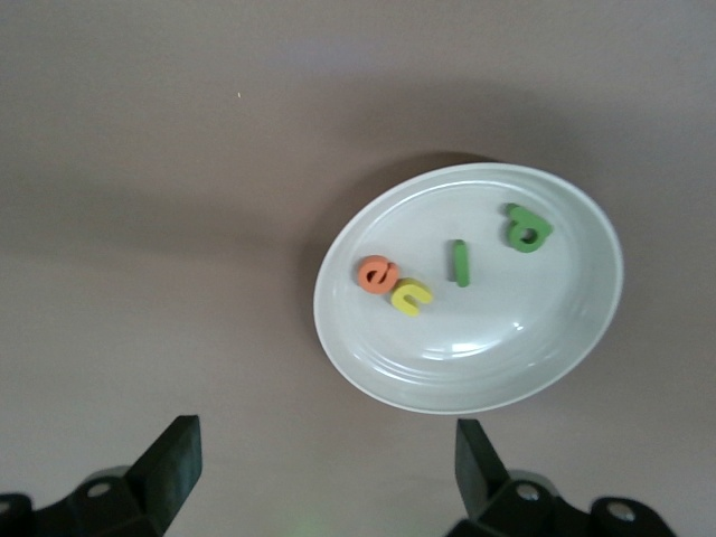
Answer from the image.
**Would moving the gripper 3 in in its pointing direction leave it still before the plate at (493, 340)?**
Yes.

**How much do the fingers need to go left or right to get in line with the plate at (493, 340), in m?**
Right by 0.112 m.

